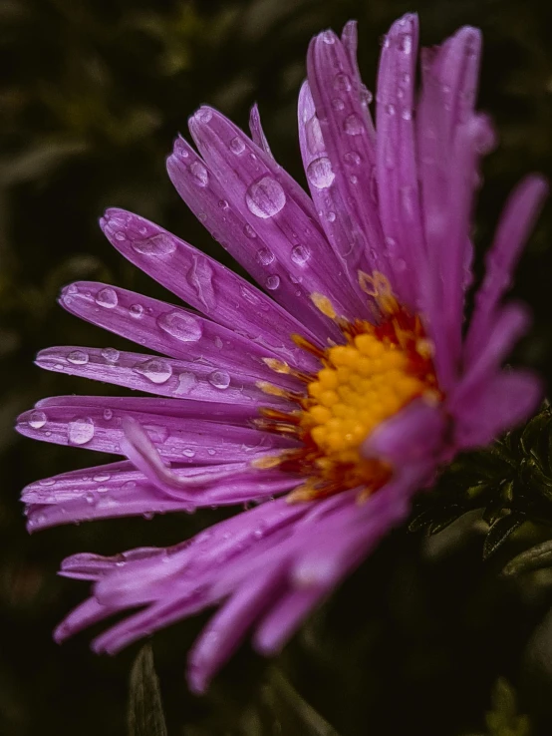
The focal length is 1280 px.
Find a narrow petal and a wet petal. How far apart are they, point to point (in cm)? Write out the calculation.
Narrow petal: pixel (400, 164), depth ≈ 6.0 cm
Wet petal: pixel (157, 374), depth ≈ 6.7 cm
Gap across the image ≈ 1.6 cm
Depth gap = 6.7 − 6.0 = 0.7 cm
Straight-line distance = √(gap across the image² + depth gap²) = √(1.6² + 0.7²) = 1.7 cm
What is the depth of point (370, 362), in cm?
6.6
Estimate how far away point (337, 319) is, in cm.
7.0
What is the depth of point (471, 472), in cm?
6.0
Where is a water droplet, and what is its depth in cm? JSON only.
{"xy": [180, 326], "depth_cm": 6.8}
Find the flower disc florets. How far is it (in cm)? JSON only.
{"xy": [353, 396], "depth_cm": 6.5}
